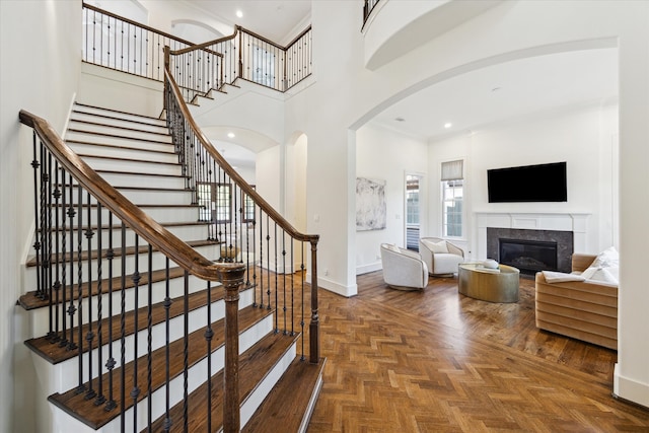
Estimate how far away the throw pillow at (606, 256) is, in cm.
340.6
